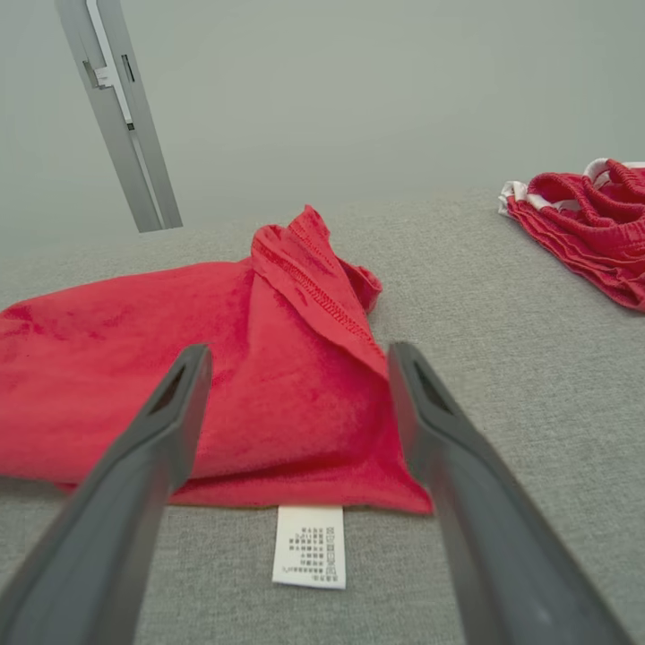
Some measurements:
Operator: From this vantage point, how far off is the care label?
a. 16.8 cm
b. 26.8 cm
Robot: a. 16.8 cm
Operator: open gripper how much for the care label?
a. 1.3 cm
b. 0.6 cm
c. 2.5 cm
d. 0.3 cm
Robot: c. 2.5 cm
